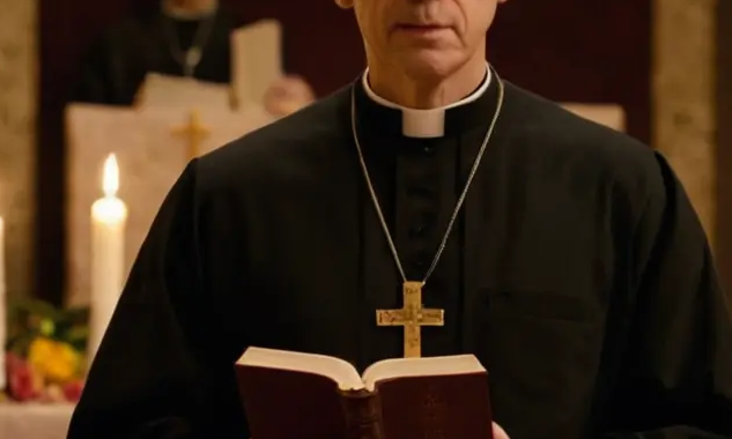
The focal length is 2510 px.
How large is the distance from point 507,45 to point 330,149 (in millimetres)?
6315

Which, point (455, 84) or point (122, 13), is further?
point (122, 13)

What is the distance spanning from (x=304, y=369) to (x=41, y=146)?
7.00 m

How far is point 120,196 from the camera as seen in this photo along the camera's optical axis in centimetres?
772

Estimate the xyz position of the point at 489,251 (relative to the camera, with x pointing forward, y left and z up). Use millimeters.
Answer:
(3446, -170, -44)

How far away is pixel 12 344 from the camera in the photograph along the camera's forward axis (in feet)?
23.8

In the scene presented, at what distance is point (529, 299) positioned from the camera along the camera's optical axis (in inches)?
132

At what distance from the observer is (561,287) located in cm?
336

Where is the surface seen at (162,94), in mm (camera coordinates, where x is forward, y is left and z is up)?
(8139, 662, 408)

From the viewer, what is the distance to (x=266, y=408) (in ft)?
9.59

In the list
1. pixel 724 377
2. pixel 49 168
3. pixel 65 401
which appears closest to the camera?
pixel 724 377

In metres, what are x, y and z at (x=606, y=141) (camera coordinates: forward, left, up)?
(3.52, -0.34, 0.11)

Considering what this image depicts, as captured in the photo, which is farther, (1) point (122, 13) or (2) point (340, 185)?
(1) point (122, 13)

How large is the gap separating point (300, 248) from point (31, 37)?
6.39 metres

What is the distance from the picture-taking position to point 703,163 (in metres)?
9.47

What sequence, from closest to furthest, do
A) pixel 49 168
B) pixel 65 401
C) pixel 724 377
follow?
pixel 724 377 < pixel 65 401 < pixel 49 168

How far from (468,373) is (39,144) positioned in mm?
7083

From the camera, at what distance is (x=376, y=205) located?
352 centimetres

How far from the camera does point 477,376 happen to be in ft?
9.25

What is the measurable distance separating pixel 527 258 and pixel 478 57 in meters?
0.28

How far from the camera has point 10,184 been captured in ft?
31.6

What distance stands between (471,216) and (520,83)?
250 inches

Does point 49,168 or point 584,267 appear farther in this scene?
point 49,168
